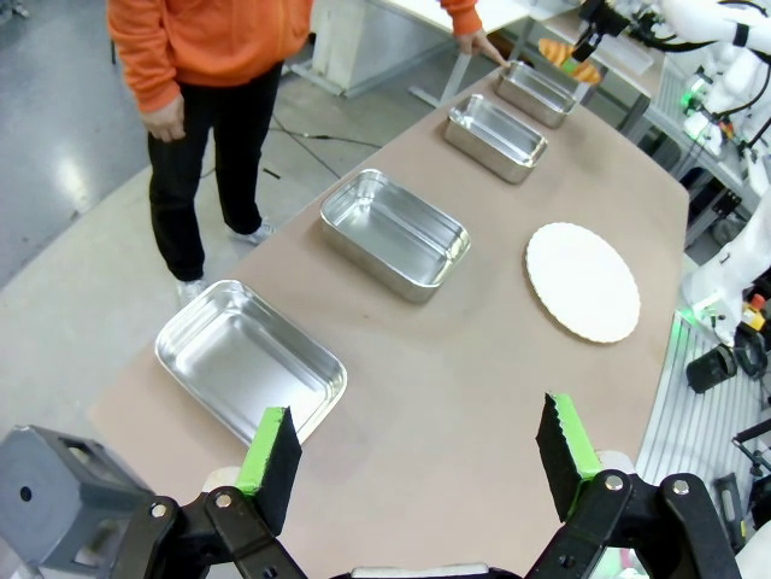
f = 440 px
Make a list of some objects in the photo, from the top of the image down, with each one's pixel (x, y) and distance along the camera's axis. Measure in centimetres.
- rectangular metal tray: [548, 103], 94.2 cm
- rectangular metal tray: [487, 133], 80.2 cm
- rectangular metal tray: [404, 241], 60.8 cm
- white round plate: [577, 275], 66.4 cm
- rectangular metal tray: [229, 349], 46.3 cm
- black cylindrical cup: [717, 366], 74.1 cm

